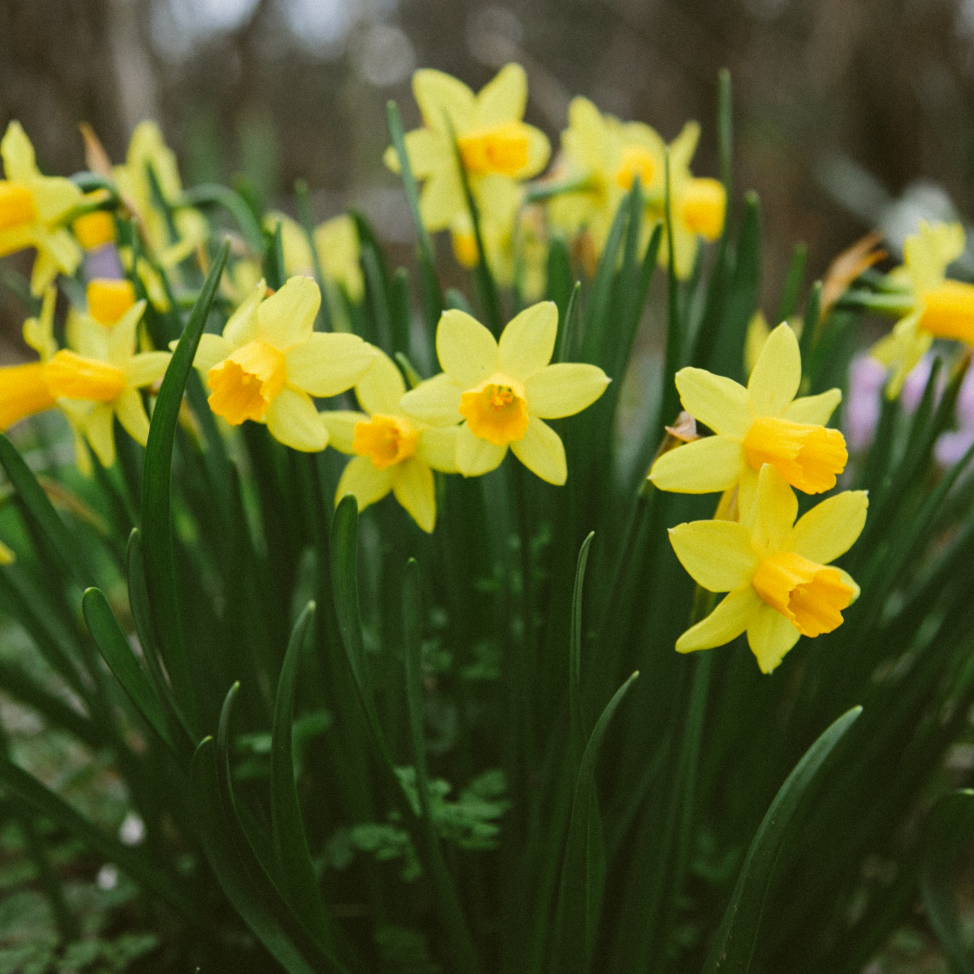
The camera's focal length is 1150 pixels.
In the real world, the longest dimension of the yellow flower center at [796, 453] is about 1 in.
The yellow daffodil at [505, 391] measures 2 in across.
